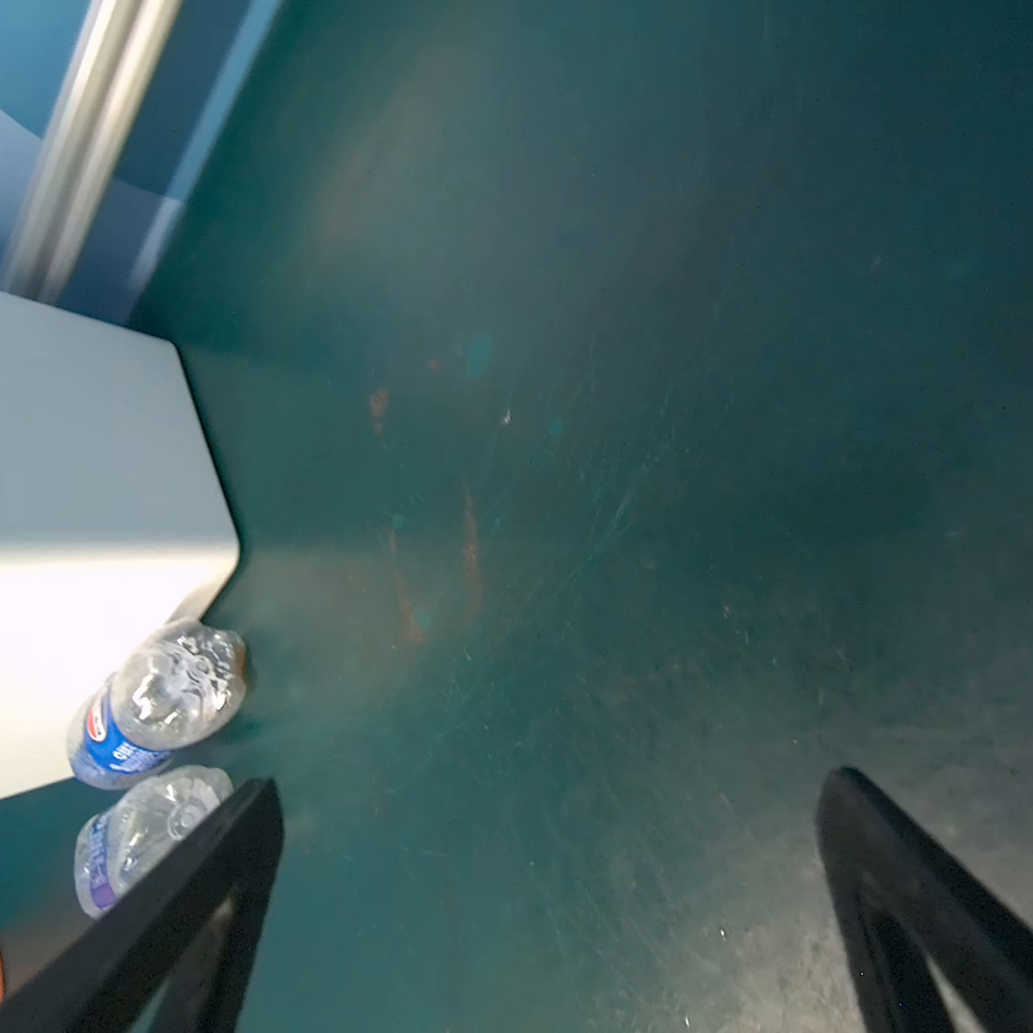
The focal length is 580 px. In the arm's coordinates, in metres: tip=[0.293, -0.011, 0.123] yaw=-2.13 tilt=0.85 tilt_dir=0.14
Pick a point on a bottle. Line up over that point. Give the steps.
Bottle: at (174, 694)
Where the gripper would land: (731, 691)
Gap right in the picture ≈ -0.276 m
Gap up in the picture ≈ -0.023 m
Picture right, in the arm's axes = (cos(yaw), sin(yaw)) = (cos(-2.13), sin(-2.13)) = (-0.531, -0.848)
Picture up, in the arm's axes = (-sin(yaw), cos(yaw)) = (0.848, -0.531)
Move = gap right * picture right + gap up * picture up = -0.276 * (-0.531, -0.848) + (-0.023) * (0.848, -0.531) = (0.127, 0.246) m
New position = tip + move = (0.293, -0.011) + (0.127, 0.246) = (0.420, 0.235) m
Length of the move = sqrt(0.127^2 + 0.246^2) = 0.277 m
Lined up to begin with (within 0.02 m)? 0.277 >= 0.02, so no
